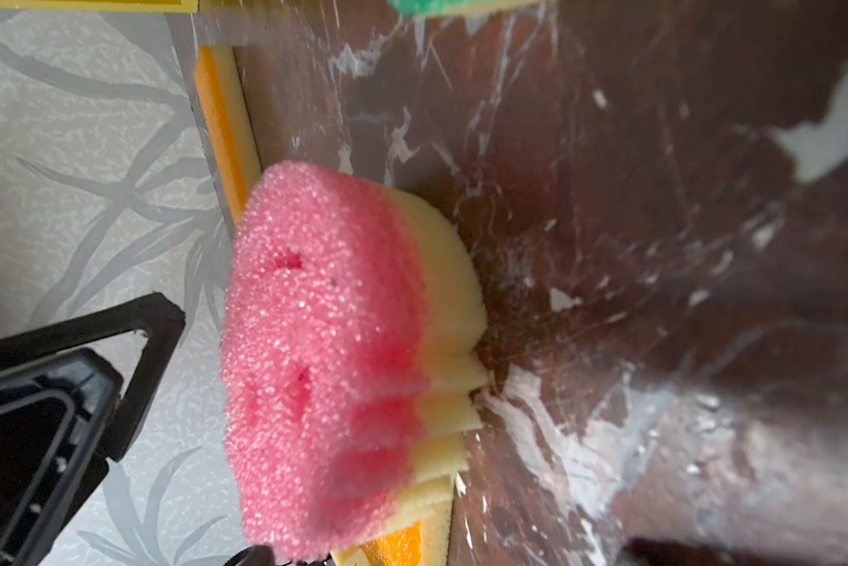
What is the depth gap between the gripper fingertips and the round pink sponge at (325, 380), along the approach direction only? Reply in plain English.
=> For the fingertips to be even with the round pink sponge at (325, 380), the arm must advance 13 millimetres.
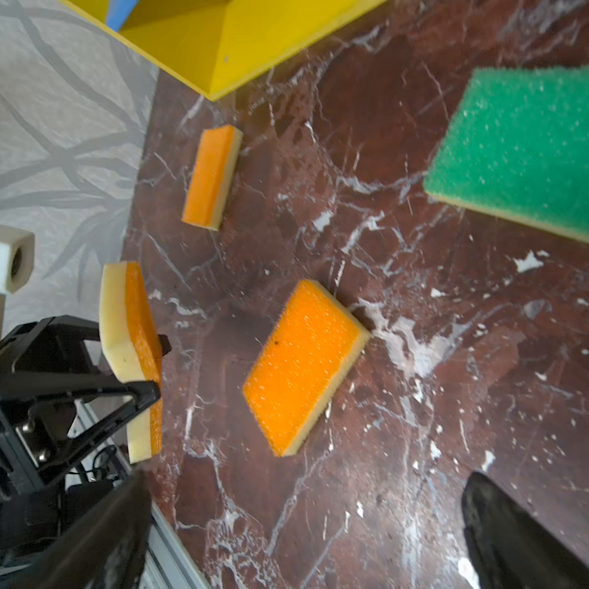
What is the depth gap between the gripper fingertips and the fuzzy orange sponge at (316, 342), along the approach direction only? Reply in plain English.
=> For the fingertips to be even with the fuzzy orange sponge at (316, 342), the arm must advance 144 millimetres.
